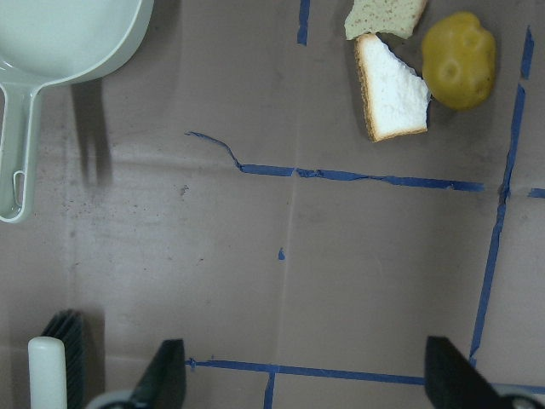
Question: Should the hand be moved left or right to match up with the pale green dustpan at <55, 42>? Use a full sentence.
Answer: With the gripper as reference, the pale green dustpan at <55, 42> sits to the left.

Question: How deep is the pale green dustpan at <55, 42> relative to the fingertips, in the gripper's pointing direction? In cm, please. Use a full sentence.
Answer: Ignoring sideways offset, the pale green dustpan at <55, 42> is ahead of the fingertips along the gripper's axis by 28.4 centimetres.

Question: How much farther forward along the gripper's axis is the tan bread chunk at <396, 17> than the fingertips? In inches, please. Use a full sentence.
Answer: The approach-axis offset between the TCP and the tan bread chunk at <396, 17> is 10.5 inches.

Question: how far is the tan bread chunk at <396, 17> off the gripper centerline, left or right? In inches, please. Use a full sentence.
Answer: The sideways correction needed to align the end effector with the tan bread chunk at <396, 17> is 4.4 inches right.

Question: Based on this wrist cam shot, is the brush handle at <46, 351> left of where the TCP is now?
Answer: yes

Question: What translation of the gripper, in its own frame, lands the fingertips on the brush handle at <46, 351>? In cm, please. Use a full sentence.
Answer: The TCP reaches the brush handle at <46, 351> after a tool-frame translation of 25.5 centimetres left, 12.7 centimetres down and 24.6 centimetres forward.

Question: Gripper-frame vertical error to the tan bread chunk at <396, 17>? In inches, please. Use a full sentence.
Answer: The gripper's vertical error to the tan bread chunk at <396, 17>, expressed in its own frame, is 8.6 inches up.

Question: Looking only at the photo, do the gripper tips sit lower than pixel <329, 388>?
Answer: No.

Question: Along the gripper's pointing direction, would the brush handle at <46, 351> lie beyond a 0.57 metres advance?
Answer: no

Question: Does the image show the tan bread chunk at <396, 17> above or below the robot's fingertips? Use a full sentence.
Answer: The tan bread chunk at <396, 17> appears above the robot's fingertips in the image.

